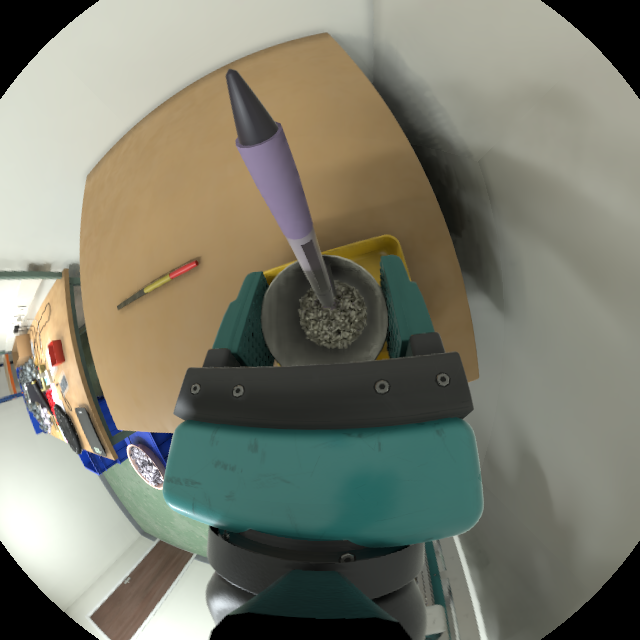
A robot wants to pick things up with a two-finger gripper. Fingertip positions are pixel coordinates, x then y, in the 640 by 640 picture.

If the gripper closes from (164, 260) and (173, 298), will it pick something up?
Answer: Yes

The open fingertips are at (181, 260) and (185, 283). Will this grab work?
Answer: No

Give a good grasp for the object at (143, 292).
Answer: [[149, 278], [153, 299]]

